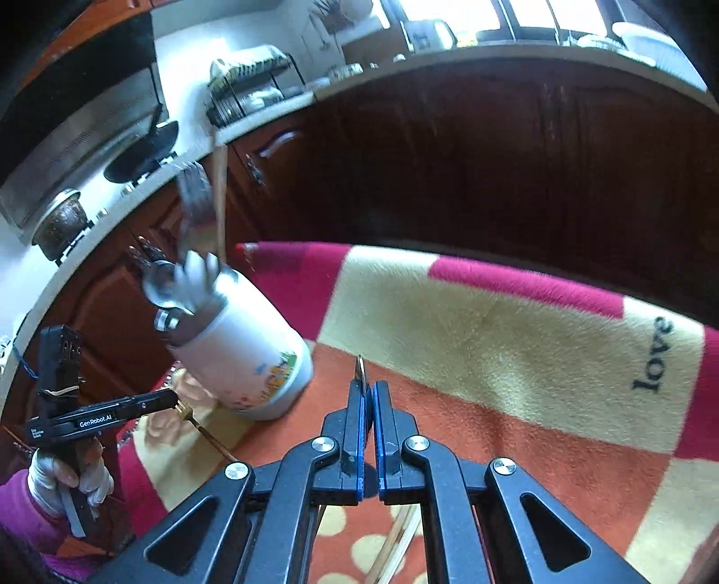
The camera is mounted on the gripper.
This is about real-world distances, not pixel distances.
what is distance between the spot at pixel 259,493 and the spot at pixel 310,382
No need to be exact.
Looks like 19 cm.
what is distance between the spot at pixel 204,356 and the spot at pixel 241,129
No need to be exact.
Looks like 80 cm.
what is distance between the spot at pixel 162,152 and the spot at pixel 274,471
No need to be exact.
Looks like 107 cm.
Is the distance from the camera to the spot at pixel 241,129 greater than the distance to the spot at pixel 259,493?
yes
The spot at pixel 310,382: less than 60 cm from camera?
yes
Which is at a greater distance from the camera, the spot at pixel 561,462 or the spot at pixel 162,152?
I think the spot at pixel 162,152.
